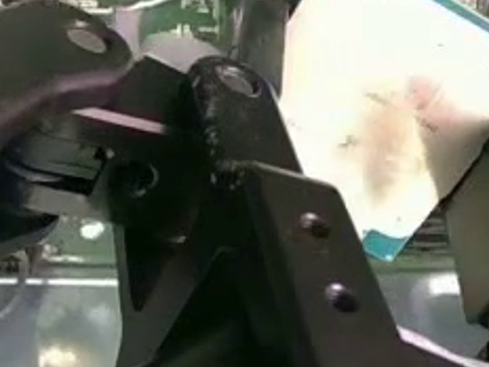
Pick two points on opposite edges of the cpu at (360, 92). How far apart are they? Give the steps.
Physical size ≈ 3.8 cm
Edge pixels: (285, 45), (470, 162)
Size in the image = √((470 − 285)² + (162 − 45)²) = 219 px
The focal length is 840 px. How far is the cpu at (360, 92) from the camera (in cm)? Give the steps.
Distance = focal length × physical size / size in the image = 840 × 3.8 / 219 = 14.6 cm
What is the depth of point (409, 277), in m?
0.304
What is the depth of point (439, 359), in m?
0.088
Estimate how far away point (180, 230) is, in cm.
10.7
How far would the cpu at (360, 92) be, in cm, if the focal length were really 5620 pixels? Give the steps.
Distance = focal length × physical size / size in the image = 5620 × 3.8 / 219 = 97.5 cm
